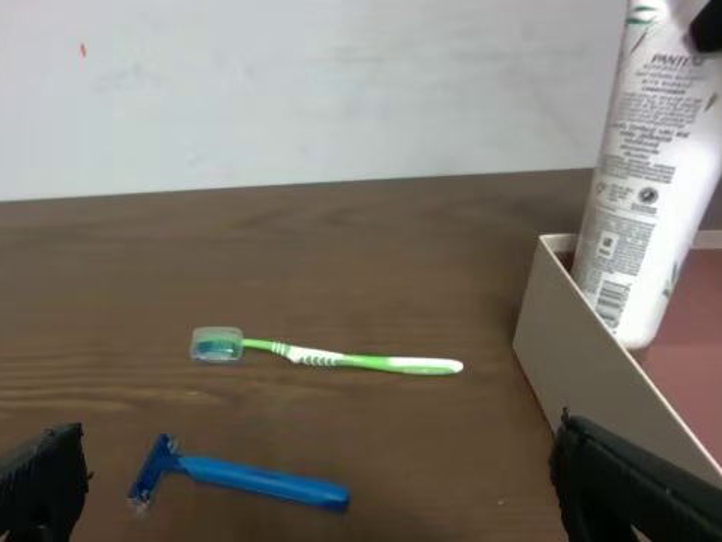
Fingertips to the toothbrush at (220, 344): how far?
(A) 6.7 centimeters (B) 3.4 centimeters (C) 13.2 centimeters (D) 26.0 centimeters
(D) 26.0 centimeters
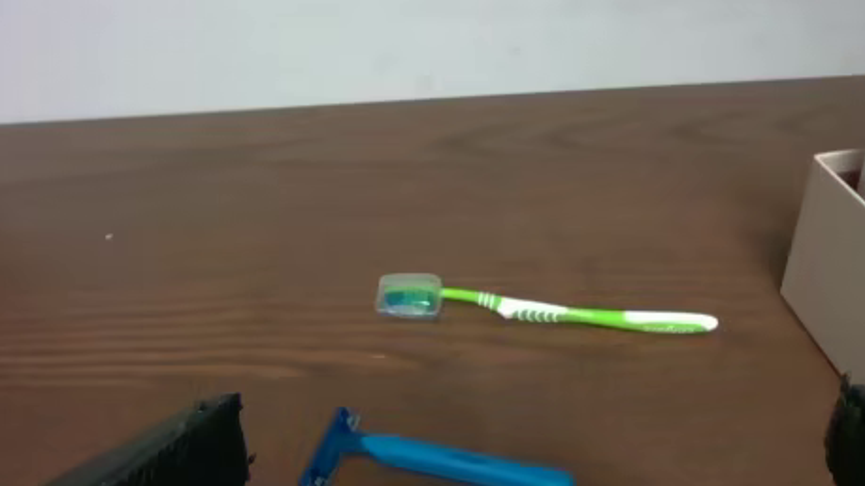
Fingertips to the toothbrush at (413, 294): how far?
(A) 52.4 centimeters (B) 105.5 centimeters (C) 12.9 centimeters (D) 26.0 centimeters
(D) 26.0 centimeters
